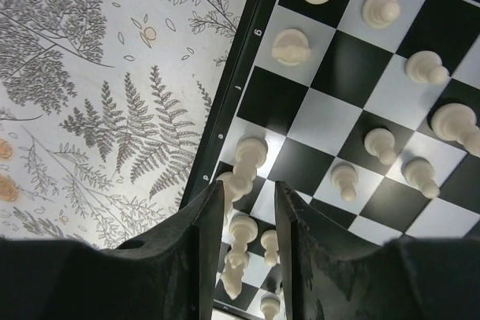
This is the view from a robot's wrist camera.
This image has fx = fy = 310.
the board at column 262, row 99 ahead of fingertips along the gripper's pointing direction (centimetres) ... 5
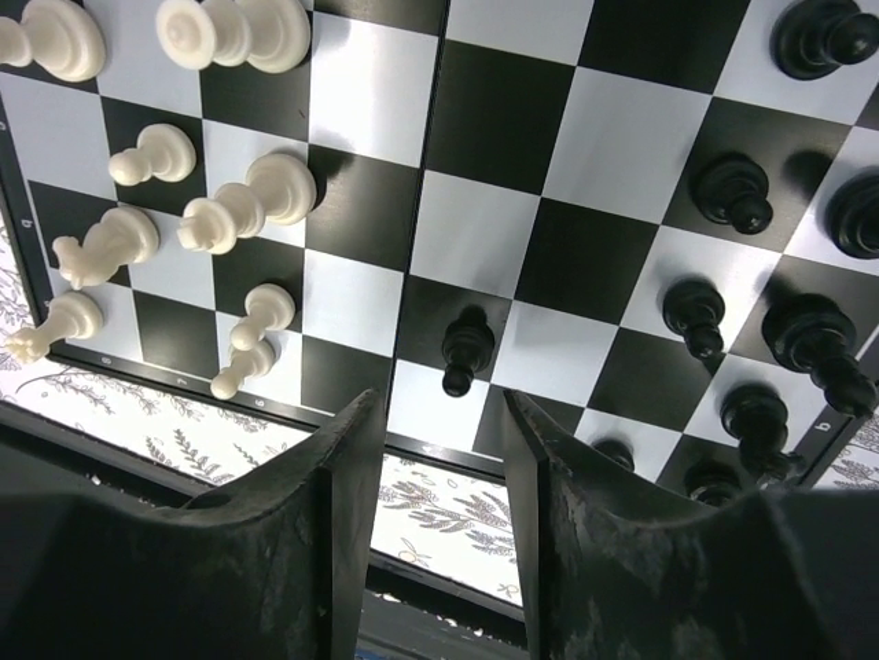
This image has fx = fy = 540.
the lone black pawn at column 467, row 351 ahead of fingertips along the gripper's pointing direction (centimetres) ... 2
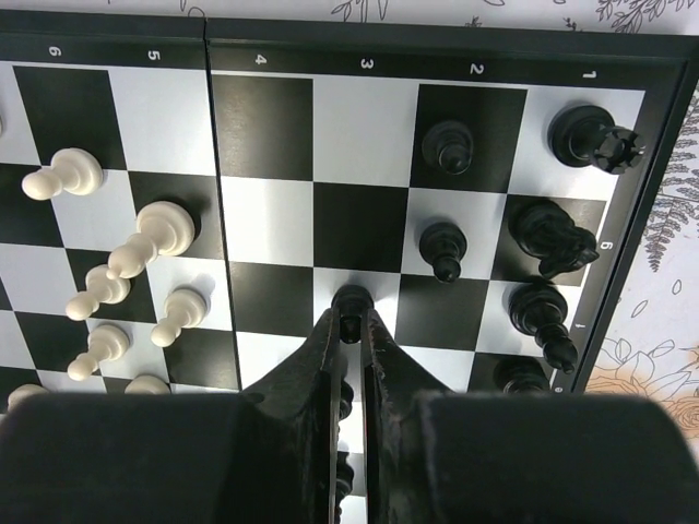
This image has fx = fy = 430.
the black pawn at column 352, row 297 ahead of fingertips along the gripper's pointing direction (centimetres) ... 1
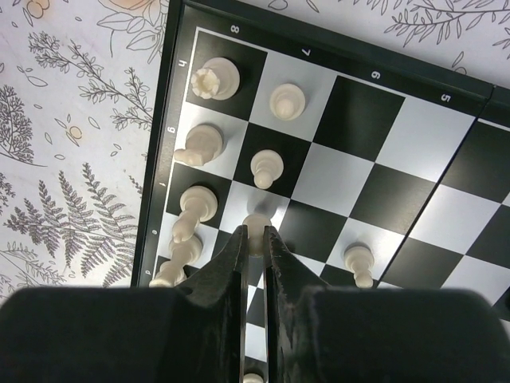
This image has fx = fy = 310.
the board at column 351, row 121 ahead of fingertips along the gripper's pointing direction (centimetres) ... 4
